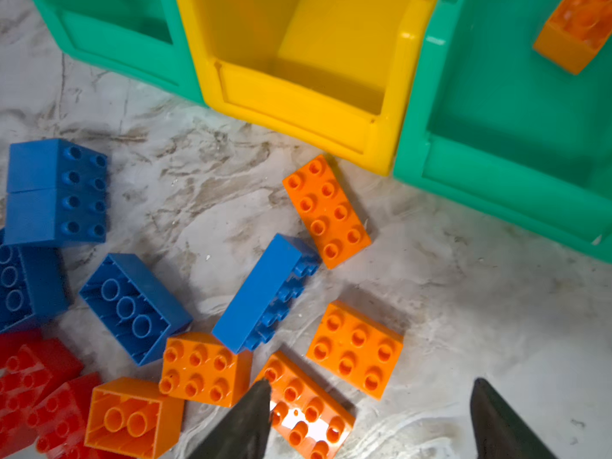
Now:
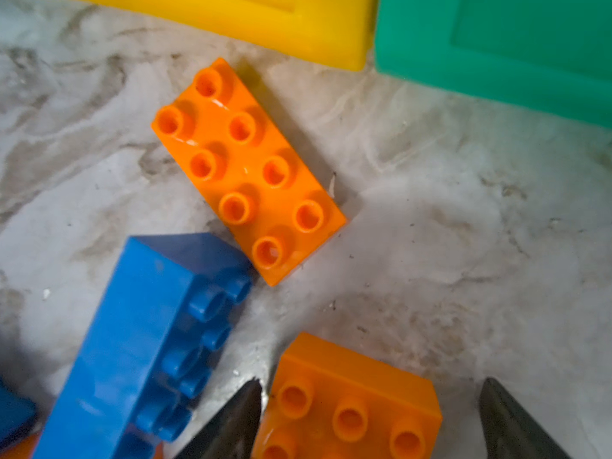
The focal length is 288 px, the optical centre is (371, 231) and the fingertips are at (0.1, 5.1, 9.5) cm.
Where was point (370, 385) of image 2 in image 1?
[371, 326]
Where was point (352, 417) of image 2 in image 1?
[359, 337]
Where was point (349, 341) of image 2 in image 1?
[363, 308]
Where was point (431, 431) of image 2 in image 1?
[399, 348]
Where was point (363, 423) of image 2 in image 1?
[364, 341]
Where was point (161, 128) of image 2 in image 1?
[289, 184]
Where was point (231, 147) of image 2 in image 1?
[320, 197]
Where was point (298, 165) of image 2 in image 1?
[351, 211]
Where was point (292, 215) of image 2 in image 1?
[344, 234]
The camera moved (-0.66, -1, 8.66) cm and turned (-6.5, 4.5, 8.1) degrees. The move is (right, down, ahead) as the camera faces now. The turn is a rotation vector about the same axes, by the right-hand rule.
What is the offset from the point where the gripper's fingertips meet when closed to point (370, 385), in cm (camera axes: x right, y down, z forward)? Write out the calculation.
In image 1: (371, 326)
Lens distortion: small
With the camera's turn undone = (371, 326) rotated by (6.5, -4.5, -8.1) degrees = (359, 292)
Shift in y = 292 - 385 = -93 px
Pixels from centre = 292 - 231 = 61 px
Depth = (focal length * move down - pixels from centre * move ahead) / shift = (288 * (-1) - 61 * 8.66) / (-93) = (-288 - 528.26) / (-93) = -816.26 / (-93) = 8.8 cm
Right of the camera ≈ 0.0 cm
Down from the camera ≈ 4.3 cm
From the fingertips = (right, down, depth) - fingertips = (0.0, 4.3, 8.8) - (0.1, 5.1, 9.5) = (-0.1, -0.8, -0.7) cm
Between the fingers? yes
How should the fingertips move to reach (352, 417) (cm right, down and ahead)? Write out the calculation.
In image 1: (359, 337)
Lens distortion: small
With the camera's turn undone = (359, 337) rotated by (6.5, -4.5, -8.1) degrees = (349, 304)
Shift in y = 304 - 417 = -113 px
Pixels from centre = 304 - 231 = 73 px
Depth = (focal length * move down - pixels from centre * move ahead) / shift = (288 * (-1) - 73 * 8.66) / (-113) = (-288 - 632.18) / (-113) = -920.18 / (-113) = 8.1 cm
Right of the camera ≈ -0.5 cm
Down from the camera ≈ 4.9 cm
From the fingertips = (right, down, depth) - fingertips = (-0.5, 4.9, 8.1) - (0.1, 5.1, 9.5) = (-0.6, -0.2, -1.4) cm
Between the fingers? yes
